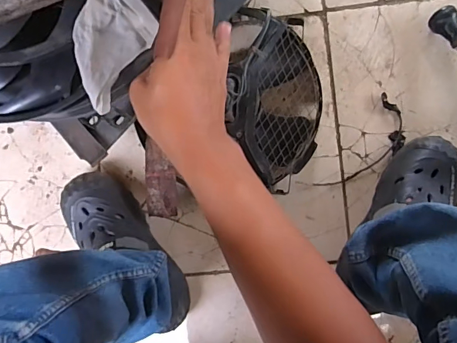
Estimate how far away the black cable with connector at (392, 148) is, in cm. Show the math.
Edge pixels: (387, 93), (315, 187)
Real size ~ 19.1 cm
Apparent size = sqrt((387 - 315)**2 + (187 - 93)**2) = 118 px
Focal length ~ 400 px
Depth = focal length * real size / apparent size = 400 * 19.1 / 118 = 64.7 cm
